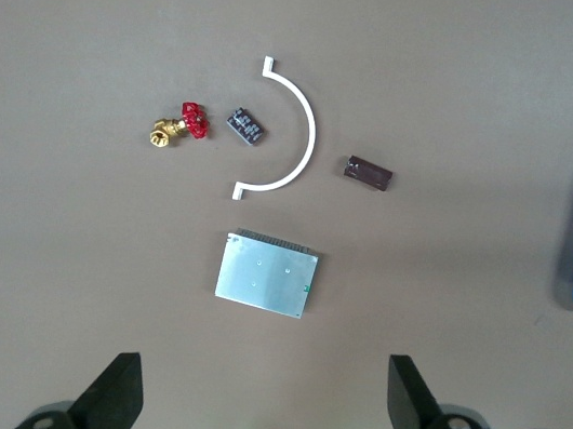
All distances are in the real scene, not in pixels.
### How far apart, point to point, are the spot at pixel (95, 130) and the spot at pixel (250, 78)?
23.9 cm

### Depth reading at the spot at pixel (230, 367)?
67.4 cm

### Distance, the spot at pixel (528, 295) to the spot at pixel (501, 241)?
9.5 cm

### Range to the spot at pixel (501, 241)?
60.0 cm

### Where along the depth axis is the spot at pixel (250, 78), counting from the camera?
58.1 cm

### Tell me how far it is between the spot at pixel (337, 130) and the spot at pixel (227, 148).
15.9 cm

